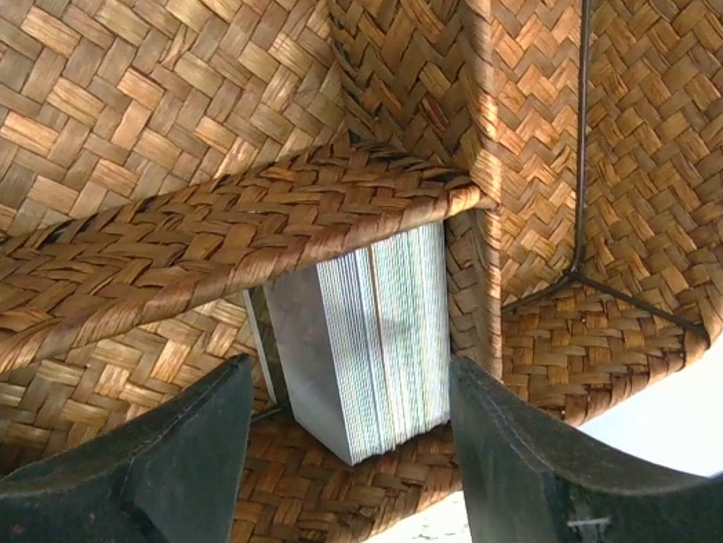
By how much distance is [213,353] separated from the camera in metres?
0.197

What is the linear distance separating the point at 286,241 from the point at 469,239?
0.050m

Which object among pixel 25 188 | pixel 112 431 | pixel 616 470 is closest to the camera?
pixel 616 470

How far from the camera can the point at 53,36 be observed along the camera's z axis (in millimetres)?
146

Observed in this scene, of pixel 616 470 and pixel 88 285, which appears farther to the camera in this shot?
pixel 88 285

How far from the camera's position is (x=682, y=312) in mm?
210

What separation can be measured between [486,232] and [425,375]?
0.194 feet

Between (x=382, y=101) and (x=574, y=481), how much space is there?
12.7 cm

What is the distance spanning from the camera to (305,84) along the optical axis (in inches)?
7.06

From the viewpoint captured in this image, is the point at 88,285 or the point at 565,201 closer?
the point at 88,285

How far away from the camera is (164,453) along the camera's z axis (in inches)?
3.33

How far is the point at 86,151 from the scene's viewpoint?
0.158 meters

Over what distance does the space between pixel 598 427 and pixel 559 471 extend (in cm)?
29.0

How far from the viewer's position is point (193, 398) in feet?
0.358

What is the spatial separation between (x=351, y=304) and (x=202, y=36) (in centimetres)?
9.0

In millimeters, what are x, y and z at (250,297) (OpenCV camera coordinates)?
(-39, 9, 190)

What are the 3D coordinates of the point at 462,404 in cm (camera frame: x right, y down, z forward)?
(2.4, 3.1, 12.4)

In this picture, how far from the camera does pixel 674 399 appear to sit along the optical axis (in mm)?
298

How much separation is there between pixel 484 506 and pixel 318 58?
0.467 feet

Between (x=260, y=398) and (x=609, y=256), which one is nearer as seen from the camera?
(x=260, y=398)

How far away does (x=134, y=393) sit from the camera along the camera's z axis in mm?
190

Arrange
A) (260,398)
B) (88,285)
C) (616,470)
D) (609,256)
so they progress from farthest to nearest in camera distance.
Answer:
1. (609,256)
2. (260,398)
3. (88,285)
4. (616,470)

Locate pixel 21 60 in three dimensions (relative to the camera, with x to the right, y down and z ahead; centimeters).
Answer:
(-8.9, -5.5, 14.5)
